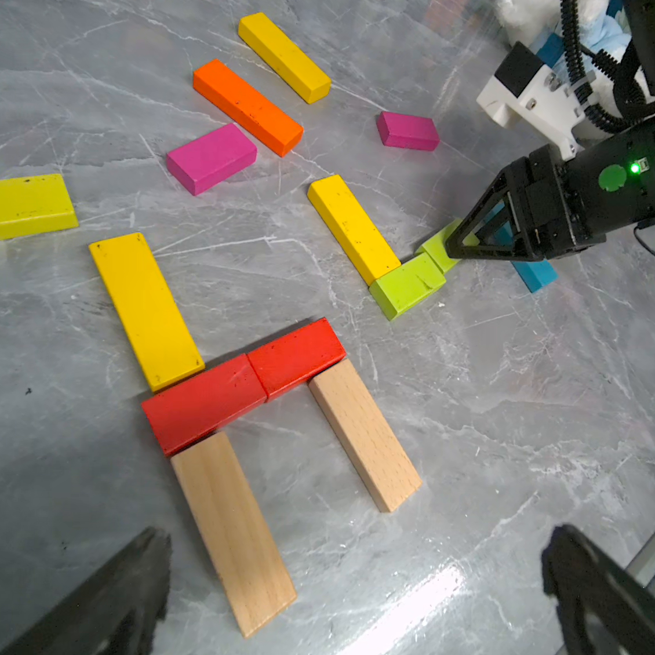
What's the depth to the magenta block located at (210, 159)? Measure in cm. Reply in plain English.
The camera is separated from the magenta block located at (210, 159) by 28.1 cm.
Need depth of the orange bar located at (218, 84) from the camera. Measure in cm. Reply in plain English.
From the viewpoint of this photo, the orange bar located at (218, 84) is 31.3 cm away.
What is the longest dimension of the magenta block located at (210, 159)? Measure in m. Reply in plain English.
At its longest, the magenta block located at (210, 159) measures roughly 0.062 m.
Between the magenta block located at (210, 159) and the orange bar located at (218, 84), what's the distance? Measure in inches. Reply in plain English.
As the crow flies, the magenta block located at (210, 159) to the orange bar located at (218, 84) is 3.0 in.
